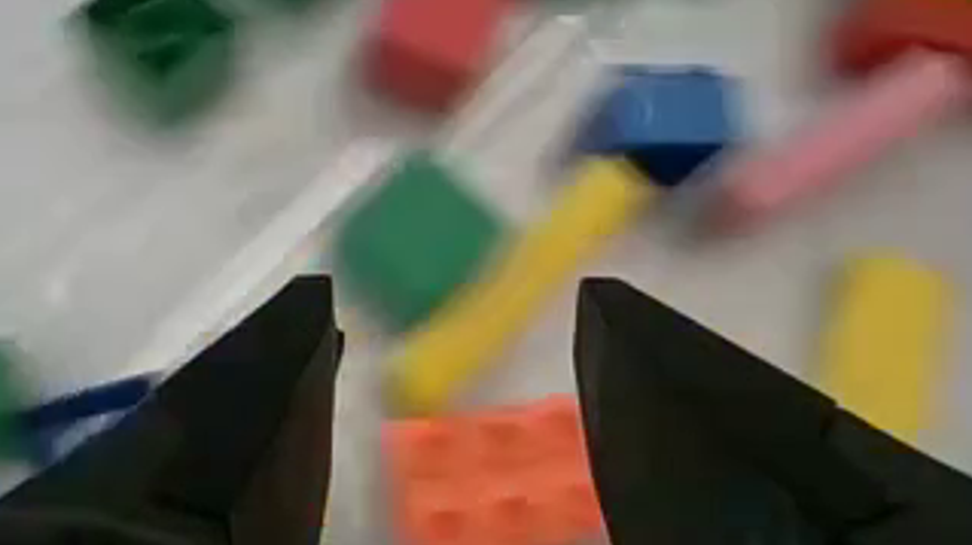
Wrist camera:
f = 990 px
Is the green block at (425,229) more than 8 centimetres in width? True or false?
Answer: false
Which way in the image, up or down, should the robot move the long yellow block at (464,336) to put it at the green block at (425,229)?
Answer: up
